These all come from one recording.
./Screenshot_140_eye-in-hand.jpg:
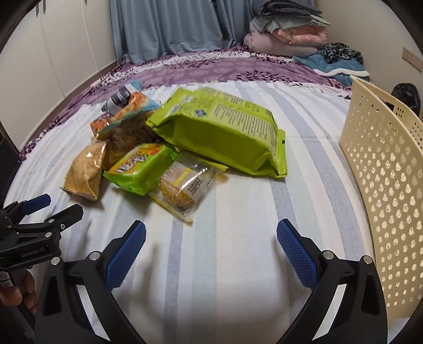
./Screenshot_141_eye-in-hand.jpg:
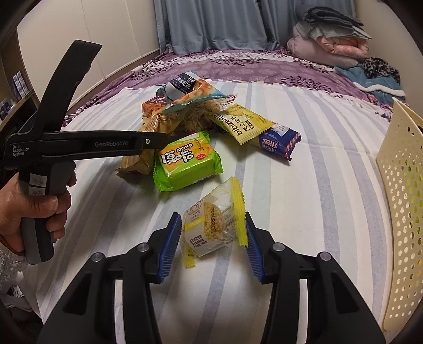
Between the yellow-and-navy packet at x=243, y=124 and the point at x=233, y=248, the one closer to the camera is the point at x=233, y=248.
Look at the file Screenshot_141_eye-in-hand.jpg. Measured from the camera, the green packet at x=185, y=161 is 16.4 centimeters away.
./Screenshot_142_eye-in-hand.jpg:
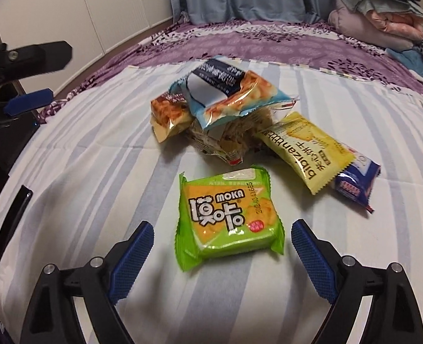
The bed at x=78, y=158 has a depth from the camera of 24.2 centimeters.
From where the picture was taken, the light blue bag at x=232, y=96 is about 13.6 centimeters away.
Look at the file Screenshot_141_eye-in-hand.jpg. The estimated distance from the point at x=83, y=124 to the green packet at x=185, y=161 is 47.0 centimeters.
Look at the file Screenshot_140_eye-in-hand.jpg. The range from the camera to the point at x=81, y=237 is 13.3 centimeters.
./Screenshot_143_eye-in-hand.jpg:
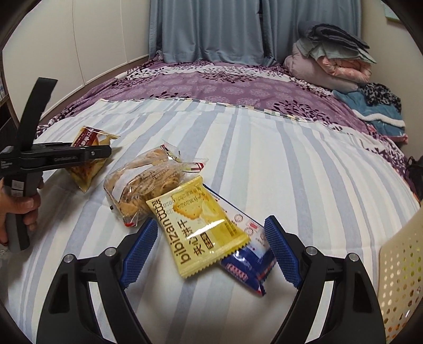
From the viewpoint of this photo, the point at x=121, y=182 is 12.7 centimeters away.
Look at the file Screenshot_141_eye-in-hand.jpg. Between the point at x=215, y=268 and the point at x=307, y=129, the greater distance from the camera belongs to the point at x=307, y=129.
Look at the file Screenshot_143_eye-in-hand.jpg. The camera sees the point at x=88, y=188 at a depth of 17.5 centimeters.
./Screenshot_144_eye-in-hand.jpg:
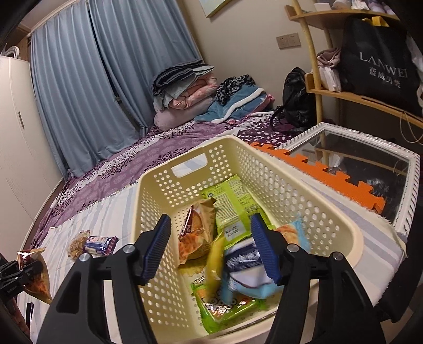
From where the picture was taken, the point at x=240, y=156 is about 28.6 centimeters away.
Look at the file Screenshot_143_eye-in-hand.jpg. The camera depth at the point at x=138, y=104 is 50.5 centimeters.
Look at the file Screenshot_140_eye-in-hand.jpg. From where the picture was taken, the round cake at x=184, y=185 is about 14.0 centimeters away.
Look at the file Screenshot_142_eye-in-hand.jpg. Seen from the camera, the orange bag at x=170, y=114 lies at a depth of 18.1 centimeters.
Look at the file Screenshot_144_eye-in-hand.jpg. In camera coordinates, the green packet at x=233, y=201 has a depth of 24.7 centimeters.
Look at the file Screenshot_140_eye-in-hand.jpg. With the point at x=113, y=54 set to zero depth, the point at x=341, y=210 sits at -80.7 centimeters.
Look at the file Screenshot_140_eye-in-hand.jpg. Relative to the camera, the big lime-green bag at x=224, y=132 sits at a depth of 14.7 centimeters.
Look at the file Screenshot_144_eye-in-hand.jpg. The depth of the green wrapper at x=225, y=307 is 13.0 centimeters.
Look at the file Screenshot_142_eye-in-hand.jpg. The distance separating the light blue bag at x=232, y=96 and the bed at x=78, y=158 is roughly 25.0 centimeters.
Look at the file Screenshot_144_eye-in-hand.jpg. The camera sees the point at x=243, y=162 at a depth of 28.6 centimeters.
